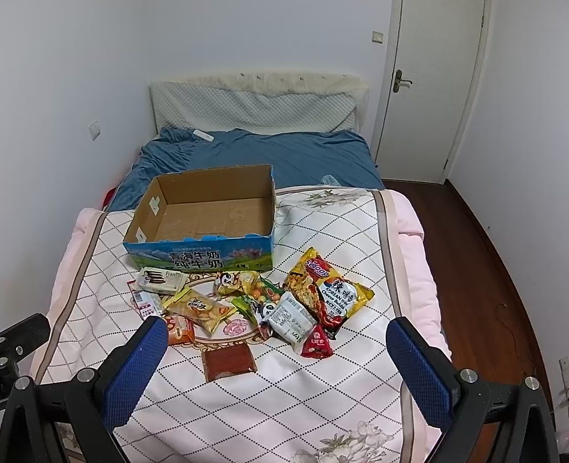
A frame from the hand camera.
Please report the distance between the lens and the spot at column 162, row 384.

I'd say 353 millimetres.

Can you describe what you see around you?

I'm looking down over a bed with a pale quilt in a diamond pattern, in a room with white walls and a dark wood floor. An open cardboard box sits on the bed, with a scatter of colourful snack packets in front of it. Behind the box are blue bedding and a covered headboard, and there's a white door on the right.

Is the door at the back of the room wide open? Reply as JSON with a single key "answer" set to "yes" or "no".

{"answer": "no"}

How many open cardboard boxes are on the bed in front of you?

Just one

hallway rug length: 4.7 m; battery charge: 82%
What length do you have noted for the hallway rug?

4.7 m

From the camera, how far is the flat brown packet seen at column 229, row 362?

I'd estimate 396 millimetres.

